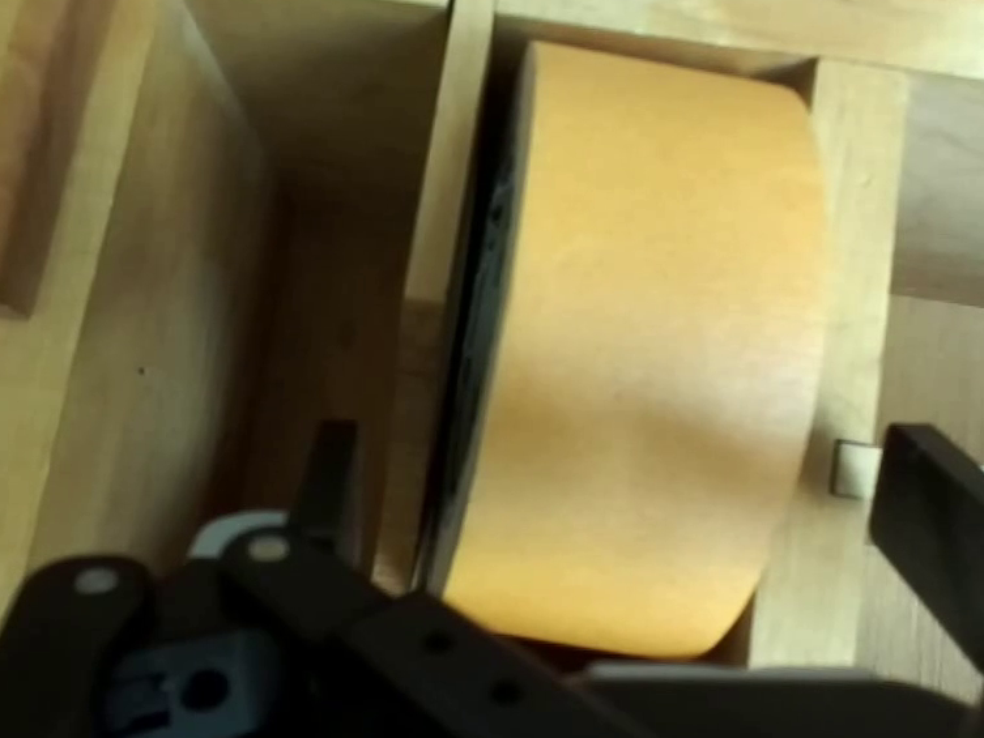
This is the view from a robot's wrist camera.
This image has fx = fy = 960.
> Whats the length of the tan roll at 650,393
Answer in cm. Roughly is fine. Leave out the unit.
11
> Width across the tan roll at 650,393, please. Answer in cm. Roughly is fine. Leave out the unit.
5
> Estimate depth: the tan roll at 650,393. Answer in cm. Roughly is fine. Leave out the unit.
15
